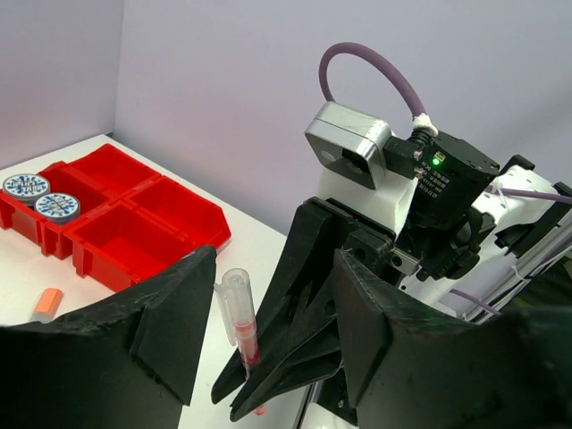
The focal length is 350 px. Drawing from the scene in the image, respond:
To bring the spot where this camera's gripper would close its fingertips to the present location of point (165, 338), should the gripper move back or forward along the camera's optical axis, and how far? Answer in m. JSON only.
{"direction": "back", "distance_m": 0.059}

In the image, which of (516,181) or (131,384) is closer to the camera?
(131,384)

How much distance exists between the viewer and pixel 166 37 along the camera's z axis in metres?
0.744

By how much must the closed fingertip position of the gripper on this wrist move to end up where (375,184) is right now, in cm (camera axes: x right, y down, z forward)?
(5.5, -3.5, 4.3)

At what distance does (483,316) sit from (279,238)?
0.483m

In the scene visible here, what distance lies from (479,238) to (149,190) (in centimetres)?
56.7

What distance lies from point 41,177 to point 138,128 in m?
0.330

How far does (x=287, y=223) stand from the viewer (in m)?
0.870

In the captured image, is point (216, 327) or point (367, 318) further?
point (216, 327)

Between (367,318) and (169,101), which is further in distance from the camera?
(169,101)

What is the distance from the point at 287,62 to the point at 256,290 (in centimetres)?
44.9

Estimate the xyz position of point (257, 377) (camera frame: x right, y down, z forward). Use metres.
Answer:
(-0.015, 0.085, 0.187)

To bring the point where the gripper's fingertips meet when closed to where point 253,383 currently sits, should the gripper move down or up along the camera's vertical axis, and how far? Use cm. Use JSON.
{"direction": "down", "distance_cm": 7.2}

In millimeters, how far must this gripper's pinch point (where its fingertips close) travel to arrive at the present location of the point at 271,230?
683

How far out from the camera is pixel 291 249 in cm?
21.2

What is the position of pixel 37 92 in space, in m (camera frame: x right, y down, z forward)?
(-0.472, -0.238, 0.658)

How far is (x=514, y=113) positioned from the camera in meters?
0.607

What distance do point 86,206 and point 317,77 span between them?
1.618 feet

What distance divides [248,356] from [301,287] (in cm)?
5.4

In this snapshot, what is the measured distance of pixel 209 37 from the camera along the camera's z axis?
28.13 inches

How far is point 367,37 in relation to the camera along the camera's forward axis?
0.624m

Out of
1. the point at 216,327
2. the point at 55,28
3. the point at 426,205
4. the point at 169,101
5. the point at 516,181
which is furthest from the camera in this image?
the point at 169,101

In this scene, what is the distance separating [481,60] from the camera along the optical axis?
23.03 inches

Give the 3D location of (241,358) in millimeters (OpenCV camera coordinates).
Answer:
(-24, 77, 191)

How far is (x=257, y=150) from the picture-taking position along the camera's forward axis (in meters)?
0.801

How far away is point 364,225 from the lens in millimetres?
200

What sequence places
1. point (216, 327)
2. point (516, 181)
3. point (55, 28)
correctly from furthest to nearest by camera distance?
point (55, 28) → point (216, 327) → point (516, 181)
